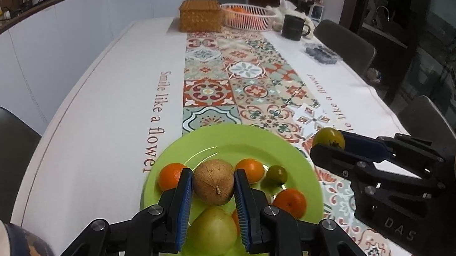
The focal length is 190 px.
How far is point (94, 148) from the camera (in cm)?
27.2
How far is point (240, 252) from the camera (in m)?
0.173
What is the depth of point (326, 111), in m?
0.364
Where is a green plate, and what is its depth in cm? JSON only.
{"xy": [230, 142], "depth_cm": 27.5}
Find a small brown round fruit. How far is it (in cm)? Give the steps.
Pixel: (212, 177)
Opposite edges: (213, 159), (213, 205)
Size in the image = 205 − 159 = 46 px
Physical size ≈ 2.8 cm
Depth = focal length × physical size ÷ size in the image = 190 × 2.8 ÷ 46 = 11.6 cm
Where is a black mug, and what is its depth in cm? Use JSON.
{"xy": [293, 30], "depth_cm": 65.2}
